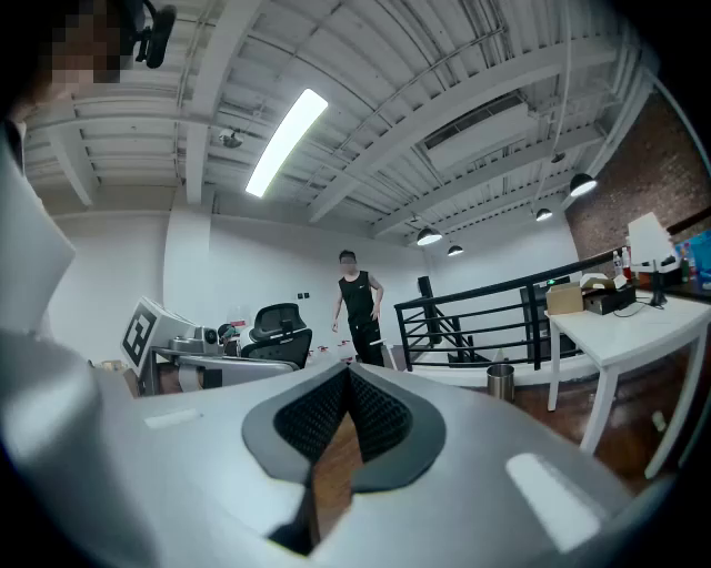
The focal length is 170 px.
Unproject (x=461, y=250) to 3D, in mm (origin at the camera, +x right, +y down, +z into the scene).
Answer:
(3482, -930, 4767)

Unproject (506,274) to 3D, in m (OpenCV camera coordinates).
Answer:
(5.457, -0.165, 4.737)

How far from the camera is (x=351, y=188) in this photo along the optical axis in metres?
2.280

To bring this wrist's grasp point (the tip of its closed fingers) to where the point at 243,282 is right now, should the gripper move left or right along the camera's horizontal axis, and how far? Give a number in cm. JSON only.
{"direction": "left", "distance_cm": 150.5}

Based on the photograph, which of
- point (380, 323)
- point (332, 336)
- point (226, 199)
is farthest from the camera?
point (380, 323)

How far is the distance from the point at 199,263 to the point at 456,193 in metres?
4.335

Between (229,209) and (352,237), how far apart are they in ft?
8.294

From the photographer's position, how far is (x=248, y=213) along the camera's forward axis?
89.41 inches

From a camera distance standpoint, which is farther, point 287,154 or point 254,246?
point 254,246

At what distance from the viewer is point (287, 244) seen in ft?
8.781

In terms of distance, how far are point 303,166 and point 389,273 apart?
3336mm

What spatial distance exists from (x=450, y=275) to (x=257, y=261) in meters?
6.632

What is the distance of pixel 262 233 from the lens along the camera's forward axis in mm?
2404

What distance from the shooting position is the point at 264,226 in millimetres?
2442

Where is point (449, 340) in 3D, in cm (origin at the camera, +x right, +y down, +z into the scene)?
(214.2, 134.8, 328.9)

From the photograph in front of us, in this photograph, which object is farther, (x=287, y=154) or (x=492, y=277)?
(x=492, y=277)

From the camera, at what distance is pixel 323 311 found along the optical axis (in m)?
2.928

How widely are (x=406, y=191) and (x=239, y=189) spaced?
2991 millimetres

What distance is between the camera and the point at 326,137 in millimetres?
1635

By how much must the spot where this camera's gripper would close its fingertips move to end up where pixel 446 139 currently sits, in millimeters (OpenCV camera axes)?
(1131, -1740, 1402)

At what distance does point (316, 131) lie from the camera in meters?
1.530

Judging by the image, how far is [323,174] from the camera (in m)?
2.277

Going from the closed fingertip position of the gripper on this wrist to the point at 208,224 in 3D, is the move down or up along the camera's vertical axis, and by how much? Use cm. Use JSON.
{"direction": "up", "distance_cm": 76.6}

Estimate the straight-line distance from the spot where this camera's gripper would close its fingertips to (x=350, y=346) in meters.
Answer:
2.847

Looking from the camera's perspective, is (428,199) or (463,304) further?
(463,304)

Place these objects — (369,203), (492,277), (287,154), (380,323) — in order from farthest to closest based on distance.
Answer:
(492,277), (380,323), (369,203), (287,154)

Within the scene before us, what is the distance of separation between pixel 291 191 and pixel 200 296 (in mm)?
2045
